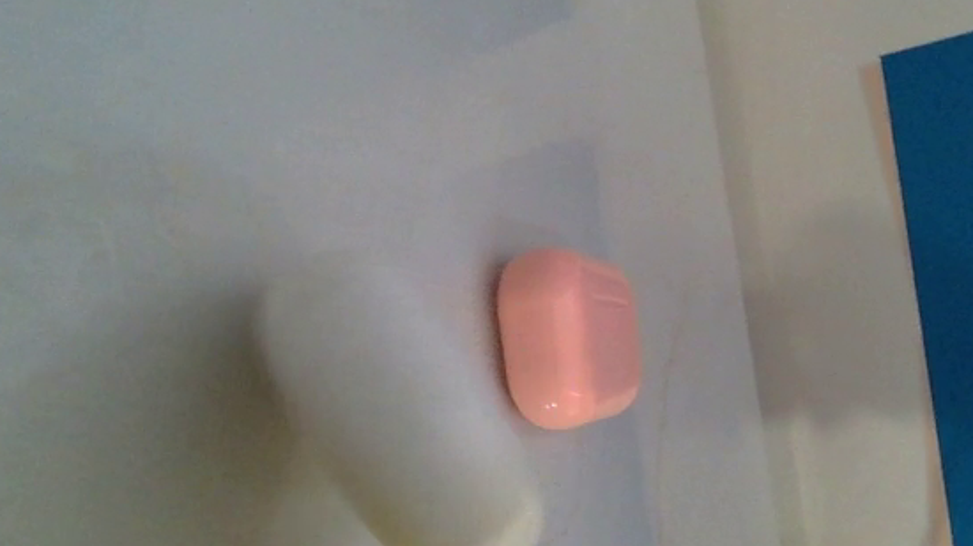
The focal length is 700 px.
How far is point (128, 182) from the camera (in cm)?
8.5
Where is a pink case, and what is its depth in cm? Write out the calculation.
Location: (565, 303)
Opposite edges: (558, 250), (582, 423)
Apparent span = √((582 − 558)² + (423 − 250)²) = 175 px
Actual span ≈ 4.2 cm
Distance = focal length × actual span ÷ apparent span = 700 × 4.2 ÷ 175 = 16.8 cm
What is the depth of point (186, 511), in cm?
8.6
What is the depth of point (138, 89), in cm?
8.8
